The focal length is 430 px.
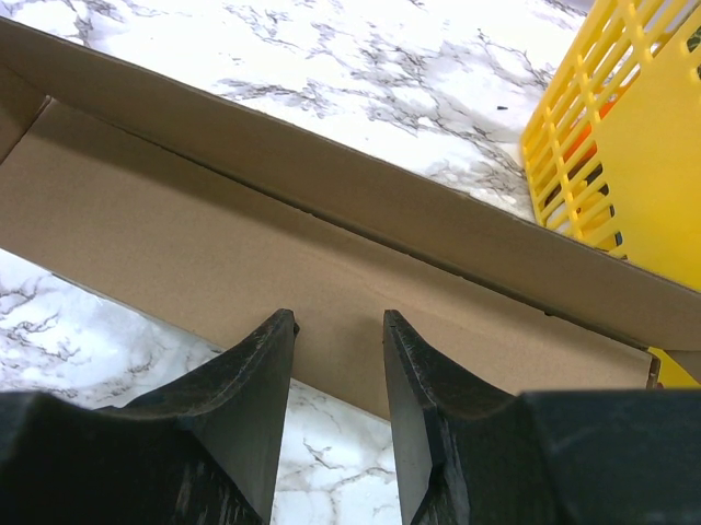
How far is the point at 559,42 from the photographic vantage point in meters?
0.446

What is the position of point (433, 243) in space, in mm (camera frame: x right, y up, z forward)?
(28, 8, 150)

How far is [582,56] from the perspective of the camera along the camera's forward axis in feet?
0.934

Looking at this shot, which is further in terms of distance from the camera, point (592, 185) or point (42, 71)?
point (592, 185)

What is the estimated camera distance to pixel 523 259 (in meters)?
0.136

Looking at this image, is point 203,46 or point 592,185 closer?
point 592,185

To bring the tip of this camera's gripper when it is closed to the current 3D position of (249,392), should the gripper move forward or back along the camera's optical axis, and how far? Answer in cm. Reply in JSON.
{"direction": "back", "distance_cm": 6.0}

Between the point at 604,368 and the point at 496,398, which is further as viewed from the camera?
the point at 604,368

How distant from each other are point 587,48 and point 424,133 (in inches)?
5.77

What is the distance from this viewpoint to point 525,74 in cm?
42.8

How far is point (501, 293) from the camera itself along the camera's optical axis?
6.41 inches

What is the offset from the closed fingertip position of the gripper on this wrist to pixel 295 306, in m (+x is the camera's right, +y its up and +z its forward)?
(-0.015, 0.004, 0.007)

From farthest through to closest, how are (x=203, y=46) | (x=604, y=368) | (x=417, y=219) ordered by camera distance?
1. (x=203, y=46)
2. (x=604, y=368)
3. (x=417, y=219)

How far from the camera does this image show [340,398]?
15.0 cm

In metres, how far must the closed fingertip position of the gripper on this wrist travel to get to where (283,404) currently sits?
0.034

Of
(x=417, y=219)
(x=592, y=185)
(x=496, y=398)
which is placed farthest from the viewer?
(x=592, y=185)

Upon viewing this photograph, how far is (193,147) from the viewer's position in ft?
0.496

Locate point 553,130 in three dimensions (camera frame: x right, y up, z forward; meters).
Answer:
(0.153, 0.103, 0.326)

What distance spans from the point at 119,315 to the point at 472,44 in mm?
411

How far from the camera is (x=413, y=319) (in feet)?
0.520

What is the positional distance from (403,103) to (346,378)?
12.59 inches

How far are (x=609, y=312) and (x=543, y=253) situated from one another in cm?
4.1

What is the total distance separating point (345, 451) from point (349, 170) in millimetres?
246

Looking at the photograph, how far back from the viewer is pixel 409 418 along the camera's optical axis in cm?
8.2

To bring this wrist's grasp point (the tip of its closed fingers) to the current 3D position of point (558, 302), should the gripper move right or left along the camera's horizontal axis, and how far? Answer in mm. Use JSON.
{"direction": "right", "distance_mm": 80}

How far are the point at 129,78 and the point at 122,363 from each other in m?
0.249

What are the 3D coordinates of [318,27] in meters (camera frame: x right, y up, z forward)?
(-0.035, 0.233, 0.419)
